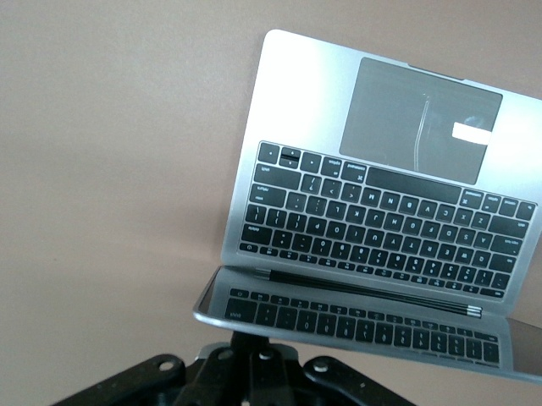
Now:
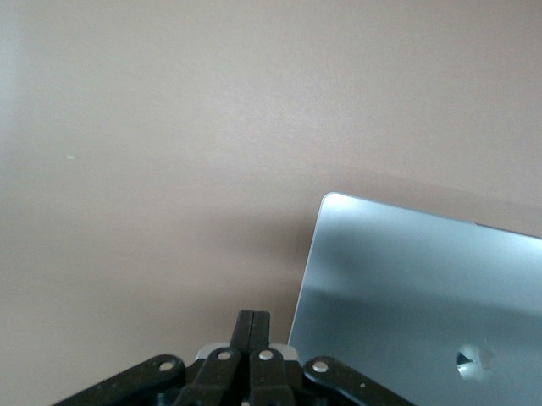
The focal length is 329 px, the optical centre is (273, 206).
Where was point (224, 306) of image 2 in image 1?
[170, 153]
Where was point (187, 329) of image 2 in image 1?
[132, 180]
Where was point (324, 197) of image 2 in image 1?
[266, 35]
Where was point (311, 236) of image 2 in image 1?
[254, 77]
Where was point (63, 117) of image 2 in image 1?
out of view
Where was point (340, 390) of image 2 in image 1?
on the gripper
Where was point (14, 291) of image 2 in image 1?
out of view
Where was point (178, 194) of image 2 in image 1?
[115, 32]
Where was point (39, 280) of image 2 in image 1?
out of view
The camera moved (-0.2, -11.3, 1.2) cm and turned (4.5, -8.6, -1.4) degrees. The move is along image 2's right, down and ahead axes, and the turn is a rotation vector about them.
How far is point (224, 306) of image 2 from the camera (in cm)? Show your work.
In image 1: (170, 153)
Lens distortion: small
Without the rotation = (170, 153) rotated by (-4.5, 8.6, 1.4) degrees = (224, 179)
Disparity in y = 179 - 306 = -127 px
Pixels from centre = 179 - 206 = -27 px
Depth = (focal length * move down - pixels from centre * move ahead) / disparity = (329 * (-11.3) - (-27) * 1.2) / (-127) = (-3717.7 - (-32.4)) / (-127) = -3685.3 / (-127) = 29.0 cm
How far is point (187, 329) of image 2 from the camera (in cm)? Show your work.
In image 1: (132, 180)
Lens distortion: small
Without the rotation = (132, 180) rotated by (-4.5, 8.6, 1.4) degrees = (188, 204)
Disparity in y = 204 - 329 = -125 px
Pixels from centre = 204 - 206 = -2 px
Depth = (focal length * move down - pixels from centre * move ahead) / disparity = (329 * (-11.3) - (-2) * 1.2) / (-125) = (-3717.7 - (-2.4)) / (-125) = -3715.3 / (-125) = 29.7 cm
